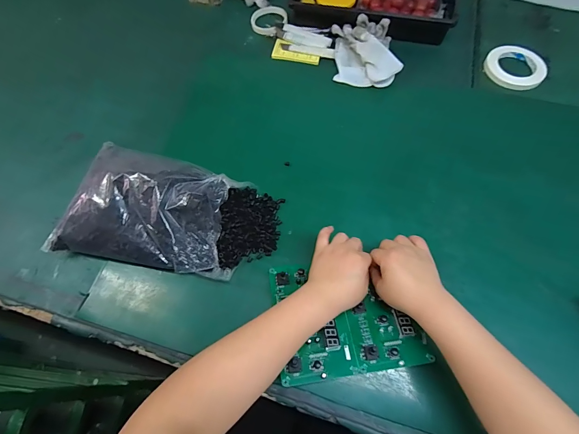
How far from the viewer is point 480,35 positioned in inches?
28.78

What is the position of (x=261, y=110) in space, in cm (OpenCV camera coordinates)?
(-6.2, -23.3, 68.8)

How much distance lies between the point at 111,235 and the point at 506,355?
0.536m

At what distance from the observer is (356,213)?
0.546 metres

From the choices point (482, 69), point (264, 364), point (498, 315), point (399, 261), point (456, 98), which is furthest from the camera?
point (482, 69)

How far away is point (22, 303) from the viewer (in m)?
0.500

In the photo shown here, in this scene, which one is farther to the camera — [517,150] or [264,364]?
[517,150]

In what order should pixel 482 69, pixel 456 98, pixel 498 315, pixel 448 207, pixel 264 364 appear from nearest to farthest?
pixel 264 364 < pixel 498 315 < pixel 448 207 < pixel 456 98 < pixel 482 69

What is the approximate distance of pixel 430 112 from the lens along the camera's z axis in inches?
24.99

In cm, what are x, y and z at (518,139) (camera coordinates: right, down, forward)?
(40.2, -13.6, 55.5)

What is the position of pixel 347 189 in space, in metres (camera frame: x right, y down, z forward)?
(0.106, -0.050, 0.579)

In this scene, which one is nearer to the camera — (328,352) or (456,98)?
(328,352)

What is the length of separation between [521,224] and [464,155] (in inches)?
6.32

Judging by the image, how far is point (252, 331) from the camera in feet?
1.177

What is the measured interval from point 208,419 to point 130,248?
286 mm

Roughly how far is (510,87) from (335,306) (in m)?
0.620

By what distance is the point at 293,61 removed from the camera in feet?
2.341

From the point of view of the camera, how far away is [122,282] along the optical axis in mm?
502

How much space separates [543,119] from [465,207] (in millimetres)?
233

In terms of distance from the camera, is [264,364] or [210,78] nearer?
[264,364]

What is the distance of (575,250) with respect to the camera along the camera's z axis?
1.617 feet

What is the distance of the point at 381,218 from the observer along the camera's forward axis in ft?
1.745

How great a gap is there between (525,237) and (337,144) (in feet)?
1.248
